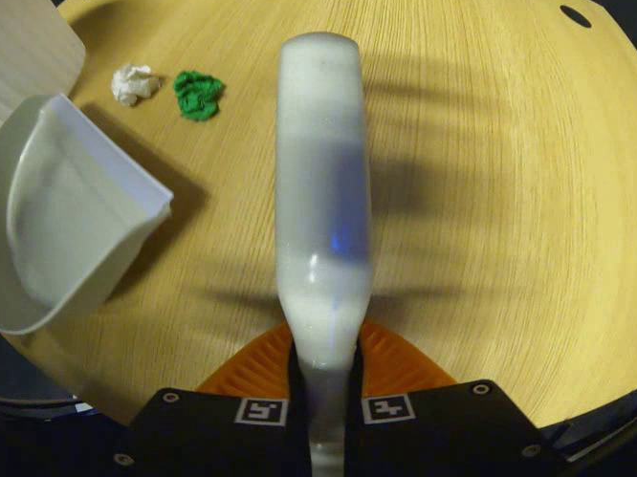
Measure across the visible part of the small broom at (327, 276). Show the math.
Actual size ≈ 3.1 cm
Edges: (276, 278), (371, 276)
Size in pixels = √((371 − 276)² + (278 − 276)²) = 95 px
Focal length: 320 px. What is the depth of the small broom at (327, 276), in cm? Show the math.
Distance = focal length × actual size ÷ size in pixels = 320 × 3.1 ÷ 95 = 10.4 cm
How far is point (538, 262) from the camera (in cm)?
15.0
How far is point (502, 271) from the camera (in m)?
0.152
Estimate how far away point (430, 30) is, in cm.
21.2
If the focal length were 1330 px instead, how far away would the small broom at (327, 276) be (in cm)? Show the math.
Distance = focal length × actual size ÷ size in pixels = 1330 × 3.1 ÷ 95 = 43.4 cm
